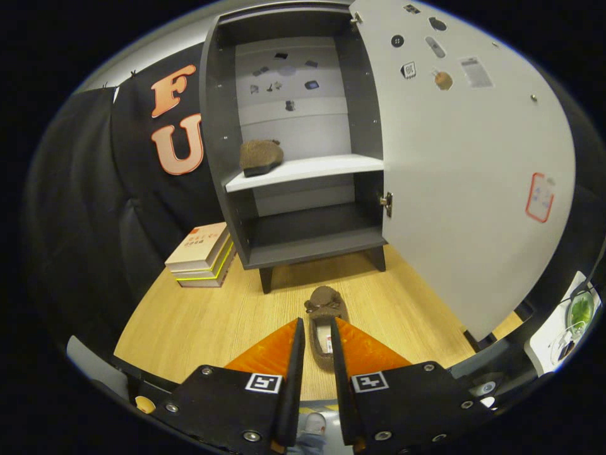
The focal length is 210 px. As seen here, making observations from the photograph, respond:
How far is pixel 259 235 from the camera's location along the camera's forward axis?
21.76 inches

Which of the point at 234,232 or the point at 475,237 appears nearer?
the point at 475,237

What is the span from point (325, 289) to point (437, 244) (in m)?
0.221

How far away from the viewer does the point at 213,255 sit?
1.800ft

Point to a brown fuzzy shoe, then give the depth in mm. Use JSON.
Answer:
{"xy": [325, 316], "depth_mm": 326}

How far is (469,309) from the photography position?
18.9 centimetres

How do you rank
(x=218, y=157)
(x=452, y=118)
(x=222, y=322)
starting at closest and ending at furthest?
(x=452, y=118) < (x=218, y=157) < (x=222, y=322)

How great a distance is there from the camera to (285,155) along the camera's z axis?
611mm

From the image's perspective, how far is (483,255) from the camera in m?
0.172

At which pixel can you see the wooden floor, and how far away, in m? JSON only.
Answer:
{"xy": [209, 323], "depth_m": 0.409}

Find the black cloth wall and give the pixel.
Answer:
(95,208)

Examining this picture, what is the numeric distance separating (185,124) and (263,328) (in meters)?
0.969

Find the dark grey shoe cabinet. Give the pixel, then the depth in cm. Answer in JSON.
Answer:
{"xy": [310, 246], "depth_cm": 46.3}

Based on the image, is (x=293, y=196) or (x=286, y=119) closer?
(x=286, y=119)

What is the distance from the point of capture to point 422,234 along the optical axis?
0.301 metres

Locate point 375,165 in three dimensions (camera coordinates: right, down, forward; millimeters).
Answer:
(144, -145, 384)

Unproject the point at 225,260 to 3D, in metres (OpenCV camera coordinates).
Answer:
(-0.245, 0.117, 0.614)

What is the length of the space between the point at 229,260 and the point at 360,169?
0.506 m

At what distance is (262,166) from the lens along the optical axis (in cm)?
38.8

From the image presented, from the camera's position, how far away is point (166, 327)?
39.1cm

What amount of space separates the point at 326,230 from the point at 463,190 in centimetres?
36.2
